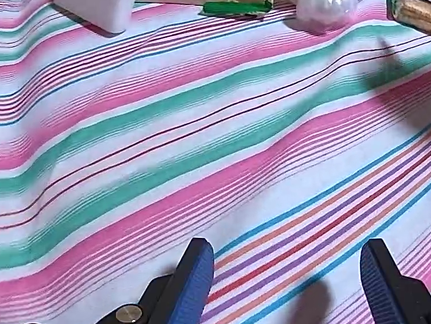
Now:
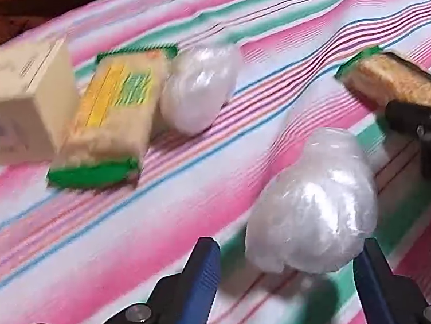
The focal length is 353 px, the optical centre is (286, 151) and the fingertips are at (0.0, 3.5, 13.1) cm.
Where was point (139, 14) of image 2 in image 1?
out of view
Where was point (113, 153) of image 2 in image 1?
out of view
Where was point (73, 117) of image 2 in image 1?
out of view
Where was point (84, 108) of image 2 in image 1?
out of view
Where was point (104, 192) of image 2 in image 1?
[243, 19]
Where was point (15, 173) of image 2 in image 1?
[170, 6]
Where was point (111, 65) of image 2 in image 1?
out of view
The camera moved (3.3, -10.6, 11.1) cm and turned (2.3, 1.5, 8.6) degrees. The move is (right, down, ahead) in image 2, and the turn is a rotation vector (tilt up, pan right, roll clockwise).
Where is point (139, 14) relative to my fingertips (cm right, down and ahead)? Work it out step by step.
Same point in image 1: out of view, so can't triangulate
Estimated depth ~ 27.4 cm
Right of the camera ~ -12.9 cm
Down from the camera ~ -12.0 cm
From the fingertips = (right, down, depth) - fingertips = (-12.9, -12.0, 27.4) - (0.0, 3.5, 13.1) = (-12.9, -15.5, 14.3) cm
Would closing now pinch that exact spot? no
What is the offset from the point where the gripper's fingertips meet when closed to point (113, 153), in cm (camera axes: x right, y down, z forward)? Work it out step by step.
Same point in image 1: out of view, so can't triangulate
Estimated depth ~ 15.4 cm
Right of the camera ~ -8.2 cm
Down from the camera ~ 0.1 cm
From the fingertips = (right, down, depth) - fingertips = (-8.2, 0.1, 15.4) - (0.0, 3.5, 13.1) = (-8.2, -3.4, 2.3) cm
Would closing now pinch that exact spot? no
